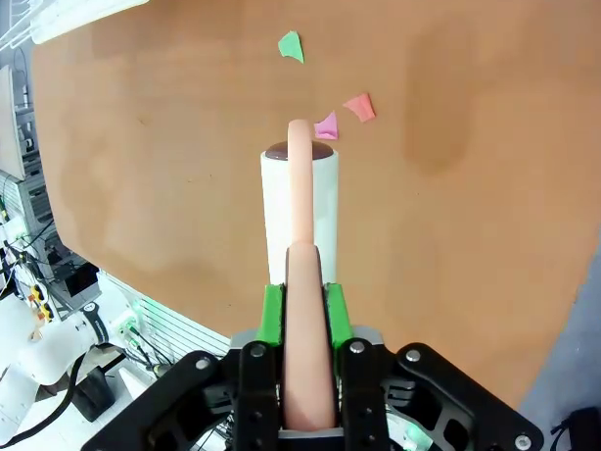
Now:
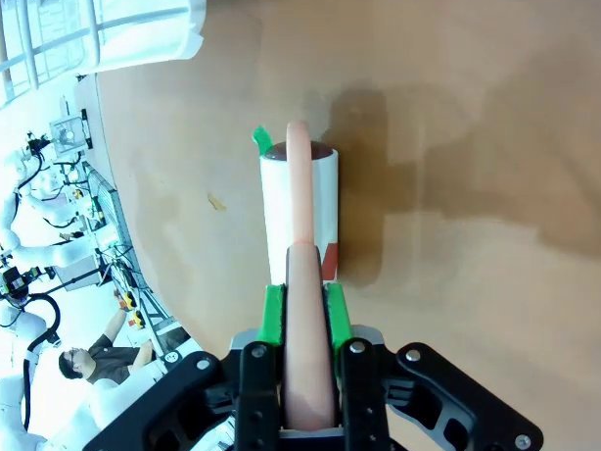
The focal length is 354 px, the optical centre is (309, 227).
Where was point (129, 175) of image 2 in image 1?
[59, 134]
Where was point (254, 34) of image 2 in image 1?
[185, 7]
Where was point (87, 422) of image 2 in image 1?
[21, 377]
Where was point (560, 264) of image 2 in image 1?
[339, 86]
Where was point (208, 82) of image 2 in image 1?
[148, 39]
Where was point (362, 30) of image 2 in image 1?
[245, 0]
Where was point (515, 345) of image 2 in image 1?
[329, 138]
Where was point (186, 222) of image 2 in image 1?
[116, 150]
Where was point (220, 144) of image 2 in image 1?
[154, 77]
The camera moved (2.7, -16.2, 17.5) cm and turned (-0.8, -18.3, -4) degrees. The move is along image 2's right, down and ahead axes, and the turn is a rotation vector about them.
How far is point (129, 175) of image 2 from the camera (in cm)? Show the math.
In image 1: (59, 134)
Lens distortion: too large to triangulate
Depth ≈ 65.8 cm
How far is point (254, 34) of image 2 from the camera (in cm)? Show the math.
In image 1: (185, 7)
Lens distortion: too large to triangulate
Depth ≈ 24.5 cm
